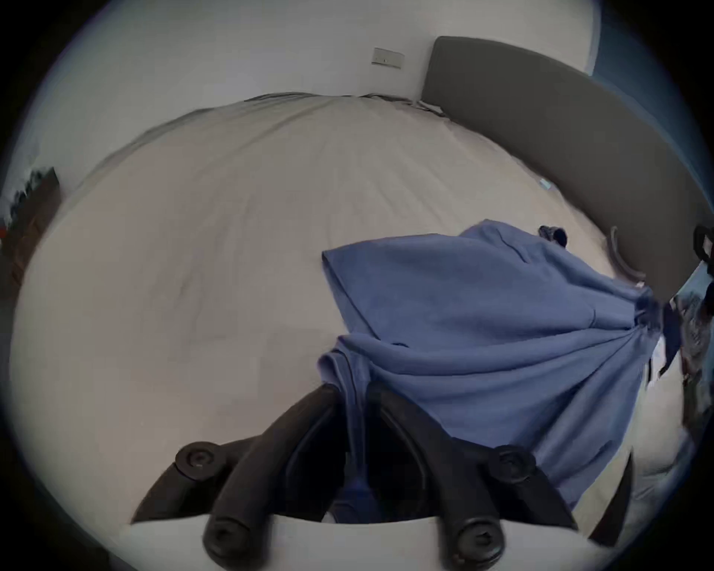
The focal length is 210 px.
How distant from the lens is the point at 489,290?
15.2 centimetres

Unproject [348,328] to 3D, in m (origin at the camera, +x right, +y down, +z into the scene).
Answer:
(-0.005, 0.026, 0.127)

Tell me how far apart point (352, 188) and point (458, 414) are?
22.7 cm

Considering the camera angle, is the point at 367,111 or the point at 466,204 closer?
the point at 466,204

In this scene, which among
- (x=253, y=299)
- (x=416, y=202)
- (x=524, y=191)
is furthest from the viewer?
(x=524, y=191)

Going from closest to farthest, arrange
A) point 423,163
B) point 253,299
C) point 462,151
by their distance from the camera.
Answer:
1. point 253,299
2. point 423,163
3. point 462,151

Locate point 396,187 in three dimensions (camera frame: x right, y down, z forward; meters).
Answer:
(0.047, -0.118, 0.231)

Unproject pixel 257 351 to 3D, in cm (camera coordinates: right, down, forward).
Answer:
(-5.8, 3.8, 11.1)

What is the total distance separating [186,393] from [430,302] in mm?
170

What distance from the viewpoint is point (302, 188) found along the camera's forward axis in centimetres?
20.6

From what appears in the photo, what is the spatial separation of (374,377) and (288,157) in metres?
0.291

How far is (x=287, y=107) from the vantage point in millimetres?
486

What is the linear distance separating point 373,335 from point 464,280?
8.7cm

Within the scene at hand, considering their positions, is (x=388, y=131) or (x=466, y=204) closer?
(x=466, y=204)

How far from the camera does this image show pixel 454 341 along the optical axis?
0.128 m

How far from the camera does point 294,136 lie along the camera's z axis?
12.07 inches

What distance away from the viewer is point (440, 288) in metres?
0.148

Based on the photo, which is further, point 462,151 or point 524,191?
point 462,151

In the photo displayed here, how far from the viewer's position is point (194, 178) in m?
0.209

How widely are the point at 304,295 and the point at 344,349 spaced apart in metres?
0.045

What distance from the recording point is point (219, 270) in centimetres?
13.7

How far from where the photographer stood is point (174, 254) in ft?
0.455

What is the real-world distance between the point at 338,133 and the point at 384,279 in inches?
13.74
